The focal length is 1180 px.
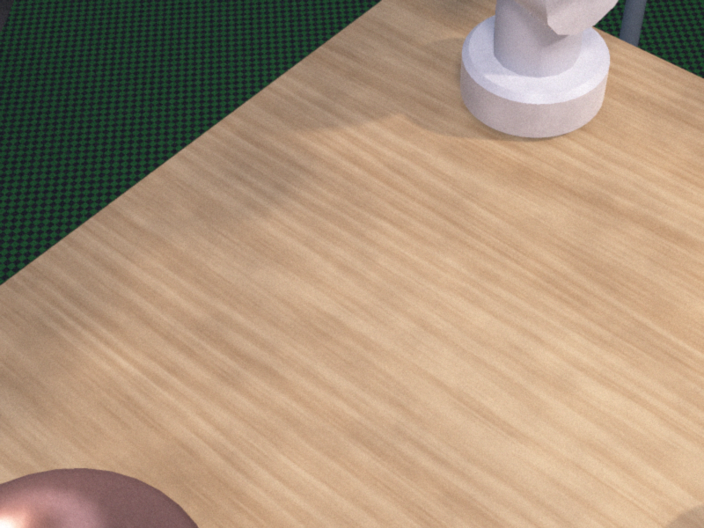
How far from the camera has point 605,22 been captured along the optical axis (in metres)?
1.977

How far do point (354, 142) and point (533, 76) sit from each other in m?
0.114

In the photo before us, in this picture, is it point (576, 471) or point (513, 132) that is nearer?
point (576, 471)

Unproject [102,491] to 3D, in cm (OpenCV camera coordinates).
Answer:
(-11.6, 10.6, 54.7)

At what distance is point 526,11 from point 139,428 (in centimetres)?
31.2

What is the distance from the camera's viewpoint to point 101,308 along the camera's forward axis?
2.094ft

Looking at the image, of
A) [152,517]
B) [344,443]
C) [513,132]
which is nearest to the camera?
[152,517]

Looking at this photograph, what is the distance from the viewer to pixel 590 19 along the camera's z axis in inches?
26.01

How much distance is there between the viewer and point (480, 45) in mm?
717

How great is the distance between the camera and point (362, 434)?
0.582 m

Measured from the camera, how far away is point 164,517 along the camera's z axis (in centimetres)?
53.6

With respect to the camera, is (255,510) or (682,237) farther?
(682,237)

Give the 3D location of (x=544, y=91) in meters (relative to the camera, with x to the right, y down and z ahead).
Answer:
(0.112, -0.101, 0.688)

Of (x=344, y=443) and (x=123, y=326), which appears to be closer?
(x=344, y=443)

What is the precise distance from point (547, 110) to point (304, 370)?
218mm

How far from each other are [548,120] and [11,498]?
0.368 m

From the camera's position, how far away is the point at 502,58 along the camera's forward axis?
2.296ft

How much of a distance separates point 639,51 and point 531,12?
0.474 feet

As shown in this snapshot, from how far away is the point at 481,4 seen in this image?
79.9 centimetres

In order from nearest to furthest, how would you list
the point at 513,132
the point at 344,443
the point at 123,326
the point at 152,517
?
the point at 152,517, the point at 344,443, the point at 123,326, the point at 513,132

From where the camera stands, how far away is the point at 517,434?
0.579 metres

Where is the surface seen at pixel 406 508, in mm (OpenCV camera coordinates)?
(26, 115, 555)

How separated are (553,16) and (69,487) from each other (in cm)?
35.0
